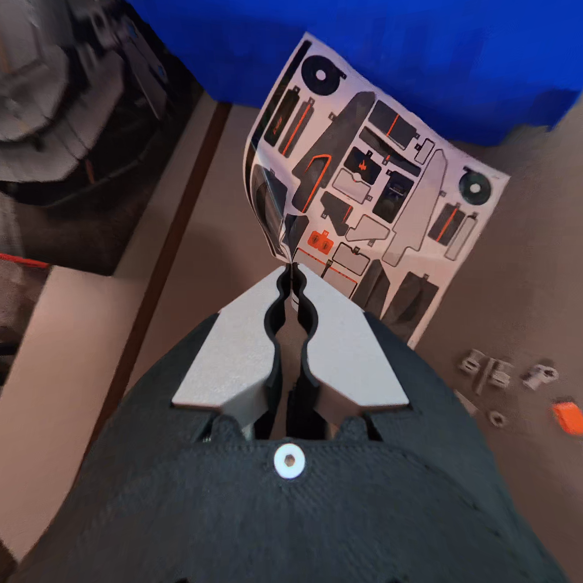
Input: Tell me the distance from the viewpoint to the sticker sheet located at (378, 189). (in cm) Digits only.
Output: 16.3
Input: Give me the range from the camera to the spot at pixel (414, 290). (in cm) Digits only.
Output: 16.7
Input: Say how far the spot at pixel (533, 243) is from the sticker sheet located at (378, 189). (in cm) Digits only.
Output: 10.3
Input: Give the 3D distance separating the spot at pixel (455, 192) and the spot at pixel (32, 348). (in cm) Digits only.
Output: 45.5
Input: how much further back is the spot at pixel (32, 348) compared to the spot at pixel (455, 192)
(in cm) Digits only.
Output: 12.2
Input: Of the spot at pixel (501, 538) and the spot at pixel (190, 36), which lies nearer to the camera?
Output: spot at pixel (501, 538)
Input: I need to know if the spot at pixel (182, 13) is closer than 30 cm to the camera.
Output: Yes
